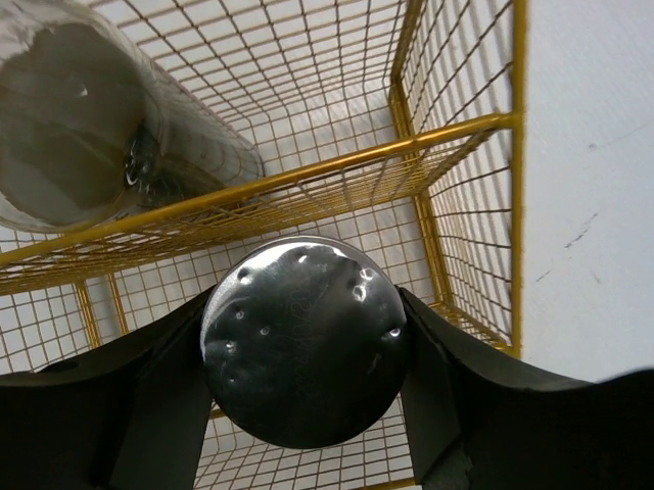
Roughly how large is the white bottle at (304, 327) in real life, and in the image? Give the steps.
Physical size ≈ 5.8 cm
Edges: (304, 236), (304, 448)
Size in pixels = 448 − 236 = 212 px
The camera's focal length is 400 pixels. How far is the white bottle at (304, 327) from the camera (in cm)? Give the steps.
Depth = focal length × physical size / size in pixels = 400 × 5.8 / 212 = 10.9 cm
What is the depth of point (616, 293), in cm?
29.4
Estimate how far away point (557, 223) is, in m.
0.294
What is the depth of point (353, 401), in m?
0.108
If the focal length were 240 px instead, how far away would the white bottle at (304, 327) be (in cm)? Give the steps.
Depth = focal length × physical size / size in pixels = 240 × 5.8 / 212 = 6.6 cm
